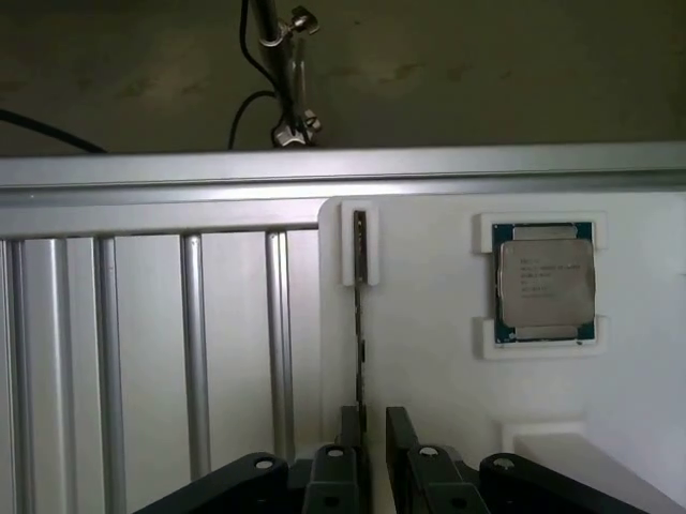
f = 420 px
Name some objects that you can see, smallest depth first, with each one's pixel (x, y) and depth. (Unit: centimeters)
- silver CPU processor: [546, 283]; 18.2 cm
- white plastic tray: [428, 304]; 19.3 cm
- metal clamp stand: [284, 59]; 40.6 cm

